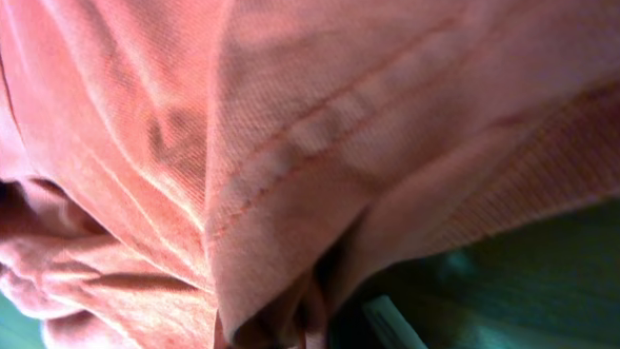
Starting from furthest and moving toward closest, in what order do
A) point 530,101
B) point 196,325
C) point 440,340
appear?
point 196,325
point 440,340
point 530,101

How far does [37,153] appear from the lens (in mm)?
134

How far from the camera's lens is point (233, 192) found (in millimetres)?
85

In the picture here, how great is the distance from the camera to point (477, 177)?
69 mm

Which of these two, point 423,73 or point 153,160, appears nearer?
point 423,73

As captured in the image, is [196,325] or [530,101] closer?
[530,101]

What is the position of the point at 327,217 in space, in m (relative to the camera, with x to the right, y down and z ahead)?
(0.004, 0.010, 0.080)

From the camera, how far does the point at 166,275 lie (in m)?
0.122

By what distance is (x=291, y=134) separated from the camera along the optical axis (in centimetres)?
8.0

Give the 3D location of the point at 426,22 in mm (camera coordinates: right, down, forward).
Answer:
(23, -30, 67)

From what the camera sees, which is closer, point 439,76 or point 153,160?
point 439,76

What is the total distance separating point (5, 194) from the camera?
0.537ft

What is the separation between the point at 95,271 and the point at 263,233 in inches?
3.77

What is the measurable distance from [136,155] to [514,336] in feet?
0.360

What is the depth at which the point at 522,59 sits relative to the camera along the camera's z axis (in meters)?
0.061

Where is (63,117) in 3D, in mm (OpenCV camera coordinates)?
(-89, -21, 121)

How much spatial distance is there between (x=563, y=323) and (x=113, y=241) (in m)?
0.141

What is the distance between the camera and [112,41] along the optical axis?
98 millimetres

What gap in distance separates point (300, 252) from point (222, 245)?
21 millimetres

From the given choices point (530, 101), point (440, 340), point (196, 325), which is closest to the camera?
point (530, 101)

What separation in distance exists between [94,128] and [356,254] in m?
0.097

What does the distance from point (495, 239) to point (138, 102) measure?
0.100 metres

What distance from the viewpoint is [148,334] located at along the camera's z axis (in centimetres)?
13.0
